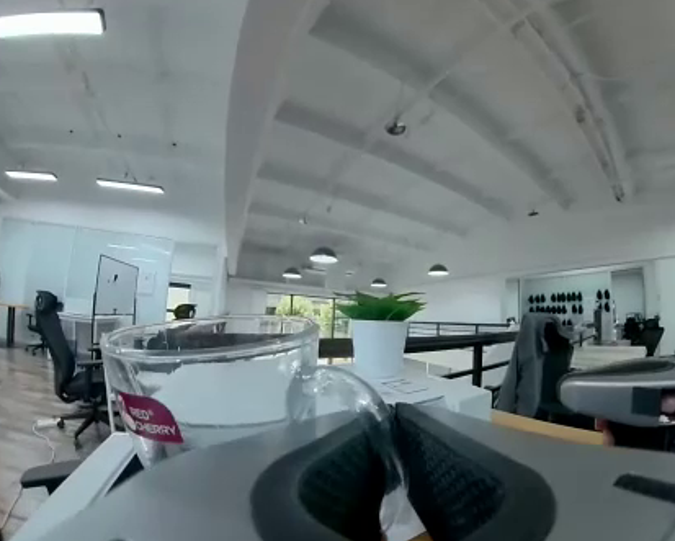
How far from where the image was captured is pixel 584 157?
2613 mm

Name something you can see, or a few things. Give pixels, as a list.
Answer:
- cup (206,378)

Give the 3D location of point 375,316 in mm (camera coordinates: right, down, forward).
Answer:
(64, 80, 424)

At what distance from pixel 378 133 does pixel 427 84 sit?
117.8cm

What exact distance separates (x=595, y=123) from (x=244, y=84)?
3804mm

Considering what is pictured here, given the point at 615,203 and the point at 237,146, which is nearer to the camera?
the point at 237,146

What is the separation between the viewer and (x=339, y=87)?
2744mm

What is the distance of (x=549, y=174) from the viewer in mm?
3318

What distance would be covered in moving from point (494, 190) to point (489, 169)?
0.804 m

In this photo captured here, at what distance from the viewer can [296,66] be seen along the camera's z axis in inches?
97.89

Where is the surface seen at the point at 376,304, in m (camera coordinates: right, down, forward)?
(0.067, 0.060, 0.423)

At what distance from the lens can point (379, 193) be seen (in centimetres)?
504.2

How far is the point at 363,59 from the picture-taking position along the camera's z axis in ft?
7.192

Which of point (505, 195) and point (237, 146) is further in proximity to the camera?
point (505, 195)

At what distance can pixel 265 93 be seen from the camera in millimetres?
1179

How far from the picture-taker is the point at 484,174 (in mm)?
3865

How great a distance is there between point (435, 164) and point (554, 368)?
3.721m

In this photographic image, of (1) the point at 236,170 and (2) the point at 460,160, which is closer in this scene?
(1) the point at 236,170
